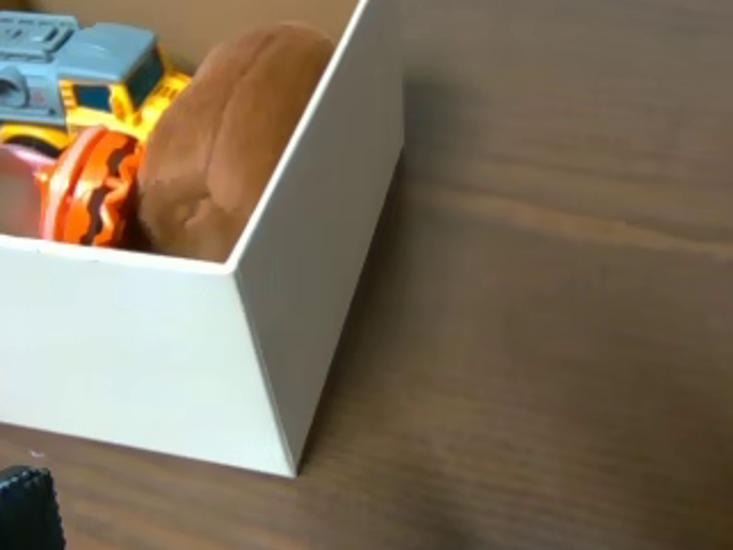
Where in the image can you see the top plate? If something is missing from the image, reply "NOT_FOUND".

NOT_FOUND

Can you tell how far the container at 90,345 is from the camera? If something is missing from the image, reply "NOT_FOUND".

The container at 90,345 sits about 21 cm away.

